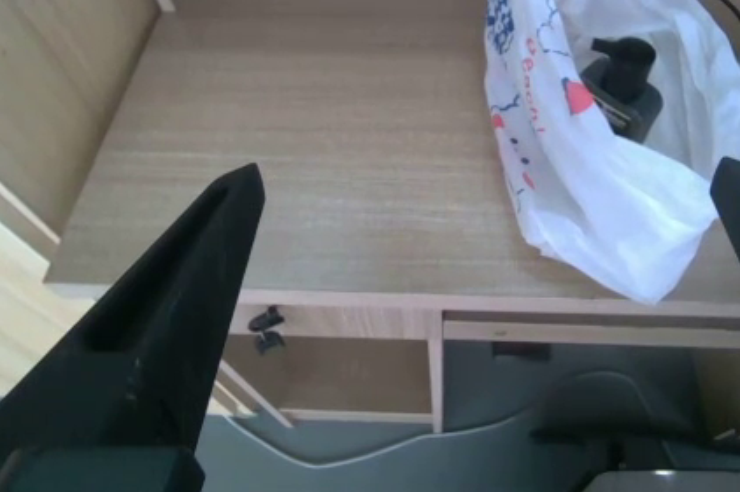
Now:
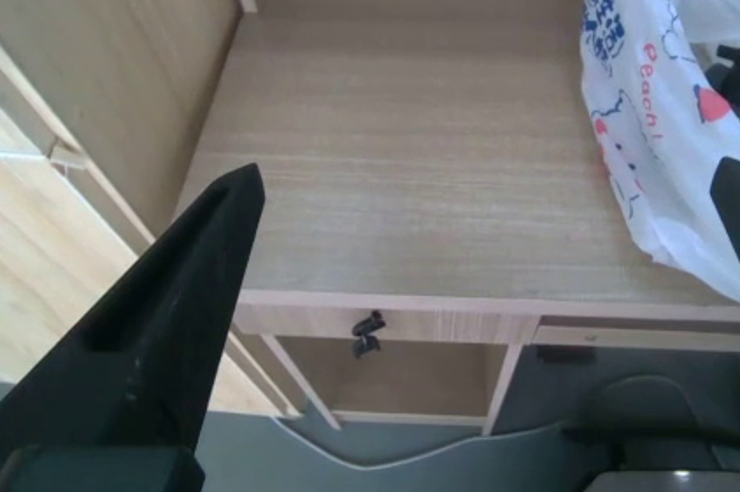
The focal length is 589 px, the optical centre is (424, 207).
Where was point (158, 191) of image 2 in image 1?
[60, 188]
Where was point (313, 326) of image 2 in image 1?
hidden
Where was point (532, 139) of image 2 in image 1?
[435, 134]
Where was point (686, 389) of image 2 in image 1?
[639, 385]
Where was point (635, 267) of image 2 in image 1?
[525, 260]
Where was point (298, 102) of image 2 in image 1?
[207, 100]
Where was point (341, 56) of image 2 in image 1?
[254, 54]
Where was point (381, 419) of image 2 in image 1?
[331, 417]
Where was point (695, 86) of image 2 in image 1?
[563, 79]
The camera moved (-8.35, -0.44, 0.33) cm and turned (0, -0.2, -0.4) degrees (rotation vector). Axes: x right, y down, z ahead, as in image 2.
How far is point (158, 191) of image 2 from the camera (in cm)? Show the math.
Match in image 1: (60, 188)
Lens distortion: small
Corrected for the turn = (60, 188) rotated by (0, 0.2, 0.4) degrees = (63, 186)
Parallax in x = 63 − 158 = -95 px
Pixels from centre = 63 − 424 = -361 px
Depth = (focal length × move right − pixels from centre × move ahead) / parallax = (589 × (-8.35) − (-361) × 0.33) / (-95) = (-4918.15 − (-119.13)) / (-95) = -4799.02 / (-95) = 50.5 cm
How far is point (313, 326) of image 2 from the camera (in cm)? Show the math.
Match in image 1: hidden, so can't triangulate
Depth ≈ 54.7 cm
